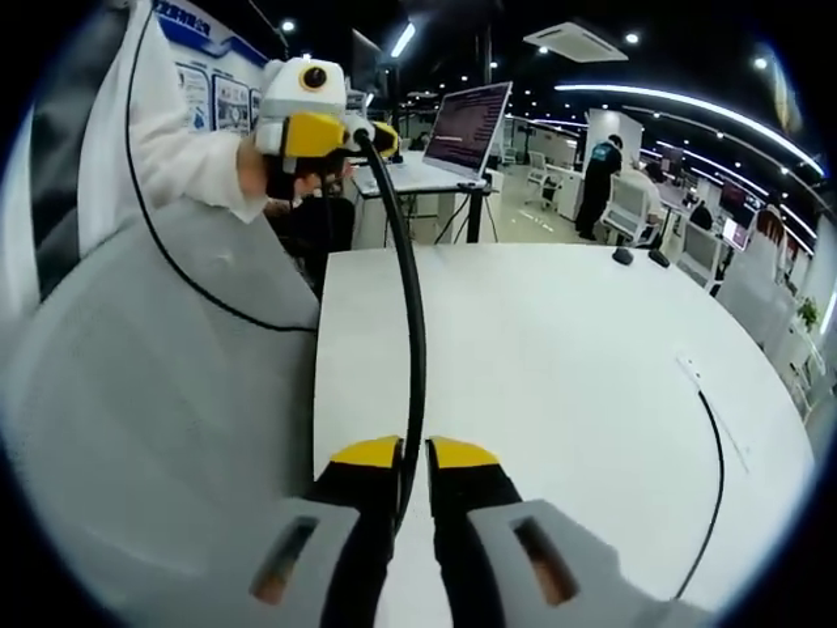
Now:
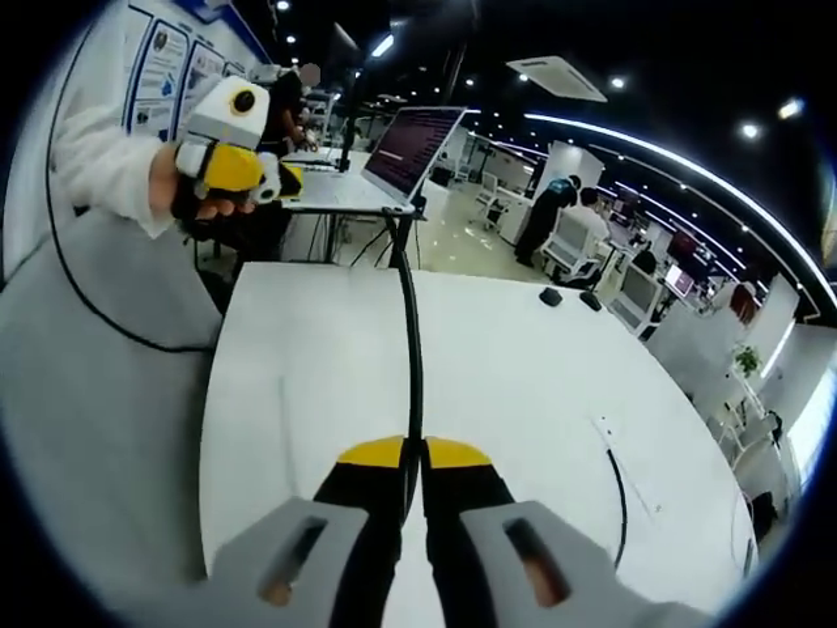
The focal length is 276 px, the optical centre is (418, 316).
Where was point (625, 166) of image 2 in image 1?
[663, 124]
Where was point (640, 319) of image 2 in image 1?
[706, 278]
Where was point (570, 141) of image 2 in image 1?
[605, 107]
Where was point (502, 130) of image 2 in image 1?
[537, 107]
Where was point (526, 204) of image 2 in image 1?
[577, 178]
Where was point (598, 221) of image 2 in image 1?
[650, 184]
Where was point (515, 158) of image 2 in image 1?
[556, 134]
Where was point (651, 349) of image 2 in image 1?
[721, 303]
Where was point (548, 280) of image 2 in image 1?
[615, 246]
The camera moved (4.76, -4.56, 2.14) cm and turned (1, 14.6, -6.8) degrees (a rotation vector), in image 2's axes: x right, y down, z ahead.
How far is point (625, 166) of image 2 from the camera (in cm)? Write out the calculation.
In image 1: (663, 124)
Lens distortion: too large to triangulate
Depth by eye ~ 389.2 cm
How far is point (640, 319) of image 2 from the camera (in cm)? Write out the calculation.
In image 1: (706, 278)
Lens distortion: too large to triangulate
Depth by eye ~ 168.5 cm
